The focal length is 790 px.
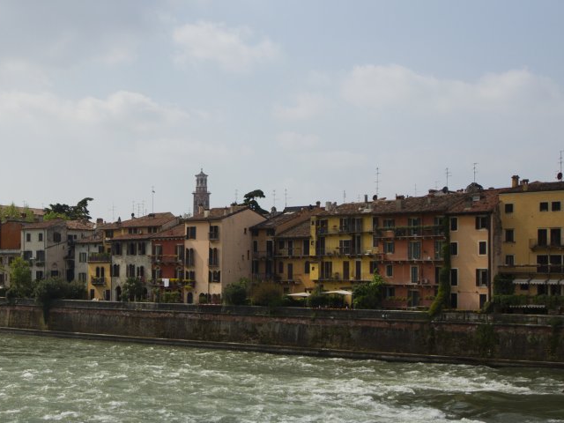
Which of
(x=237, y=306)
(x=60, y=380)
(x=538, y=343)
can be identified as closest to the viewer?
(x=60, y=380)

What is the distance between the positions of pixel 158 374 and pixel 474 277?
23.8 metres

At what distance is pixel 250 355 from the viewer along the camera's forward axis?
167ft

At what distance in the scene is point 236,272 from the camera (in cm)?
6462

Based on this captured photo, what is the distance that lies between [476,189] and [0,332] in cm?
4099

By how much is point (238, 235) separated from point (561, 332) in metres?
27.2

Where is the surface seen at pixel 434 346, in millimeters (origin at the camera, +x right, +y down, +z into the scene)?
(8869, 8011, 48546)

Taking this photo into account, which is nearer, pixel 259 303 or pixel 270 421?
pixel 270 421

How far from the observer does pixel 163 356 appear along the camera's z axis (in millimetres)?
49658

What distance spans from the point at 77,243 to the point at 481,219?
128 feet

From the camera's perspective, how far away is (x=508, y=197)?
55.5 metres

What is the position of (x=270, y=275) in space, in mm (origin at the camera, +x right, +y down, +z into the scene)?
(-954, 5277, 65772)

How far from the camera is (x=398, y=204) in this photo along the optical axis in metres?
60.6

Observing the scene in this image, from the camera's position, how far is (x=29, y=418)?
99.6ft

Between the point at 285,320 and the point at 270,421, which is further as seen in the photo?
the point at 285,320

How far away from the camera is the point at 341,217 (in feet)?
202

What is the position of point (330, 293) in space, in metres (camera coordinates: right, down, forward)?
(3.26, 5.74, 56.02)

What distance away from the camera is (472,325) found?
4809 cm

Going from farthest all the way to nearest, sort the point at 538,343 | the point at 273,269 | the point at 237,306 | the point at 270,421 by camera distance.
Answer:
the point at 273,269
the point at 237,306
the point at 538,343
the point at 270,421

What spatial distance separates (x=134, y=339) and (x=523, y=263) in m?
27.3

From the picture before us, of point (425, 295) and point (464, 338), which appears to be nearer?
point (464, 338)

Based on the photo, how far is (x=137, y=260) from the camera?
6865 cm

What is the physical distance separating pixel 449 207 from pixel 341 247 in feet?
28.4
